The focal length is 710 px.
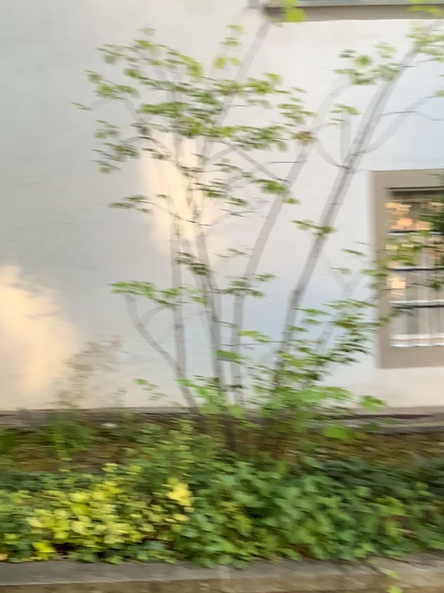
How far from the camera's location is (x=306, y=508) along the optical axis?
2.50 metres

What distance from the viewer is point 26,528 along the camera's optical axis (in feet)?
7.75

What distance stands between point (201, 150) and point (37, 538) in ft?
6.15

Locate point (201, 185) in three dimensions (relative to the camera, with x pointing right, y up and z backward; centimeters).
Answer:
(-10, 52, -335)

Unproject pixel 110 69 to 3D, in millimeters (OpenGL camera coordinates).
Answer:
(-527, 1070, -3380)

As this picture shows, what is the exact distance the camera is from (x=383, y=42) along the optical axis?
3149mm

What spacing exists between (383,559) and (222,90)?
1.83 metres

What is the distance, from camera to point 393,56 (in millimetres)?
2939

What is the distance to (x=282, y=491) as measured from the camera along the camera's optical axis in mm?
2532

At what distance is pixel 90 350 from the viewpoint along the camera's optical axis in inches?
192

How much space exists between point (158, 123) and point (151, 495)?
1.63 meters

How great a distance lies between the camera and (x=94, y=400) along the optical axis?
485cm

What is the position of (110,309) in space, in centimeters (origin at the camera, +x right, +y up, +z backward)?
(-76, -9, -486)

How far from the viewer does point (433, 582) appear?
2.26 metres

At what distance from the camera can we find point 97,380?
489cm

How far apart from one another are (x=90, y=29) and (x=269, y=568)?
2.59 meters
